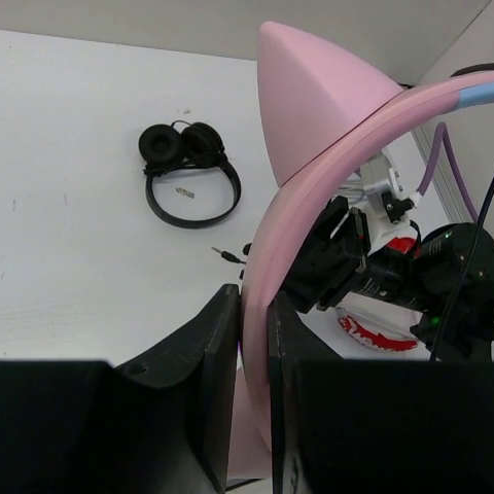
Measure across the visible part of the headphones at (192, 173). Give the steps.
Physical size ≈ 14.0 cm
Edges: (146, 181), (232, 167)
Size in pixels = √((232 - 146)² + (181 - 167)²) = 87 px
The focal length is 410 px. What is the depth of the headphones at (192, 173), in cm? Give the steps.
Depth = focal length × physical size / size in pixels = 410 × 14.0 / 87 = 66.0 cm
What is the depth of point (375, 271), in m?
0.39
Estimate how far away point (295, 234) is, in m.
0.12
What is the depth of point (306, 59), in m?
0.12
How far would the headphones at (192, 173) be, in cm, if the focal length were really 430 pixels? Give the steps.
Depth = focal length × physical size / size in pixels = 430 × 14.0 / 87 = 69.2 cm
